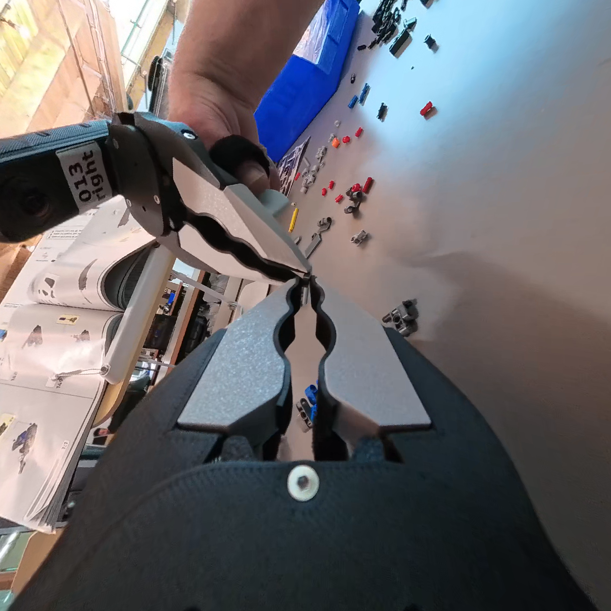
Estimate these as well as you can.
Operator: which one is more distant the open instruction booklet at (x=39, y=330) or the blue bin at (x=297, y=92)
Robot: The blue bin
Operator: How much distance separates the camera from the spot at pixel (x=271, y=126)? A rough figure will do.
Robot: 22 inches
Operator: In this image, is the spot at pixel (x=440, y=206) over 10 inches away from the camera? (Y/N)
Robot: N
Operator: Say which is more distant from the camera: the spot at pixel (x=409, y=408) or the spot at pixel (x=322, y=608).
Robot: The spot at pixel (x=409, y=408)
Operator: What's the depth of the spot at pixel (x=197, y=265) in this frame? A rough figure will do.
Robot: 8 inches
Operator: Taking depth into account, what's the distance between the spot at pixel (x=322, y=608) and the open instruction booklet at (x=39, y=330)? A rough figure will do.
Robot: 20 inches
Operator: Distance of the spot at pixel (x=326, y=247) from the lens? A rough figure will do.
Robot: 12 inches
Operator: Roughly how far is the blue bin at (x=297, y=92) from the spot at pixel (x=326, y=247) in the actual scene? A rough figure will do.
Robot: 14 inches
